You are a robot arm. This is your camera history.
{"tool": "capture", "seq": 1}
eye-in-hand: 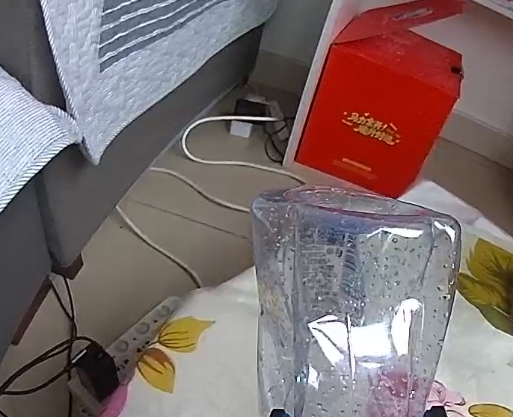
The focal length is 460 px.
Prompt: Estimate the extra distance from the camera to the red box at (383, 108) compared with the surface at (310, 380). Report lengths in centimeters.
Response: Something like 75.4 cm.

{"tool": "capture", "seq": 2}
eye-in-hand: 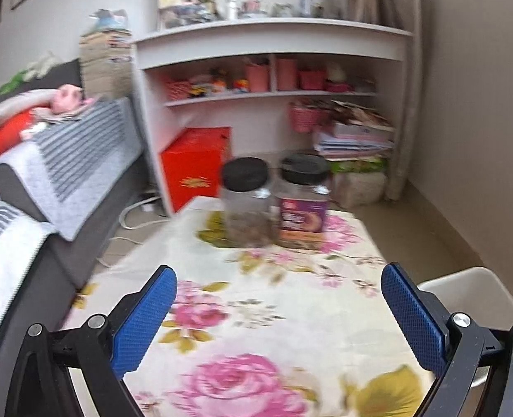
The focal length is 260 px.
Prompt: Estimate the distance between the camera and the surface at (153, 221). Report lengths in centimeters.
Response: About 106.0 cm from the camera.

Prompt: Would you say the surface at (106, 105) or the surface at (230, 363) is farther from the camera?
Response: The more distant is the surface at (106, 105).

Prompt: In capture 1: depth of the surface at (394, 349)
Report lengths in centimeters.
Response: 10.7 cm, roughly.

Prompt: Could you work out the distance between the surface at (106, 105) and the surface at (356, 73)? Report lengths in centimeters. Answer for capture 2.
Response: 114.4 cm

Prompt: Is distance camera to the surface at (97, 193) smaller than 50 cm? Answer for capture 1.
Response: No.

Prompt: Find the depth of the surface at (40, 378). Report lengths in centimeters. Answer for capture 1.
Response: 55.4 cm.

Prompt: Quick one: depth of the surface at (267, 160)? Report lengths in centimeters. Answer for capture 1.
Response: It's 99.4 cm away.

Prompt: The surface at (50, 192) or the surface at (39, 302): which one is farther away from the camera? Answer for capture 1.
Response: the surface at (39, 302)

